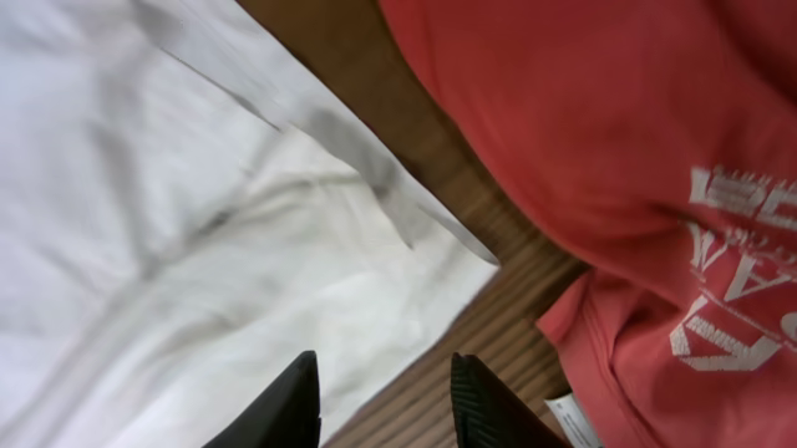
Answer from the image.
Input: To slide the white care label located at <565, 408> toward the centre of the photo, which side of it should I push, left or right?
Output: right
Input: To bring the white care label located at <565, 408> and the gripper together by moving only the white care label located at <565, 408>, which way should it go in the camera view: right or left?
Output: left
